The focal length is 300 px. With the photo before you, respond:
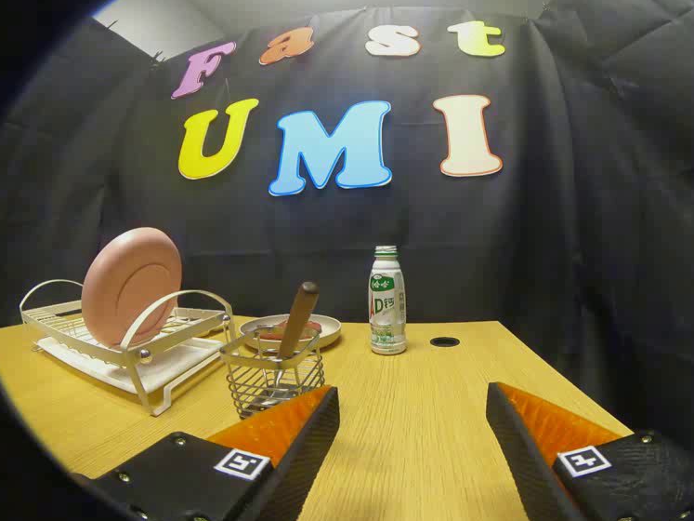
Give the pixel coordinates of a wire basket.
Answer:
(274,379)

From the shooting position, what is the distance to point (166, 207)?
2.907ft

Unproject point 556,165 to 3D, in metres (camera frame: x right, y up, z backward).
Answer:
(0.541, 0.306, -0.637)

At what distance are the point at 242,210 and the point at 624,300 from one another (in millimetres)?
993

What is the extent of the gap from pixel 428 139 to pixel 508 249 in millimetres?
391

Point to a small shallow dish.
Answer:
(328, 327)

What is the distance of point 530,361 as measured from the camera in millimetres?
356

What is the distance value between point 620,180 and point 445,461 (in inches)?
27.29

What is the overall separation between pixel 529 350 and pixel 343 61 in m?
1.04

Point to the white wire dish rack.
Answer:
(92, 352)

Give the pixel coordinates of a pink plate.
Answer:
[131,285]

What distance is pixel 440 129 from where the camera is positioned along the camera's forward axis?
0.71 metres

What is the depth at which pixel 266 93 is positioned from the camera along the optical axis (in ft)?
2.75

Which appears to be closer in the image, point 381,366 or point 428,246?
point 381,366

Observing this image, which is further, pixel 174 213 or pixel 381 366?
pixel 174 213

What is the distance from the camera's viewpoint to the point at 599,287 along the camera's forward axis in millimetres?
529

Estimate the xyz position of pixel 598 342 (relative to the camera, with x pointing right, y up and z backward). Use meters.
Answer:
(0.582, -0.228, -0.513)

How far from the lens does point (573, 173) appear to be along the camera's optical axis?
62.2 centimetres

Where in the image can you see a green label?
(387, 302)

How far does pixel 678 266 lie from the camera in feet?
0.92

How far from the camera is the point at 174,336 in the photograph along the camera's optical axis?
312mm

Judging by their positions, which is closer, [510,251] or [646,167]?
[646,167]
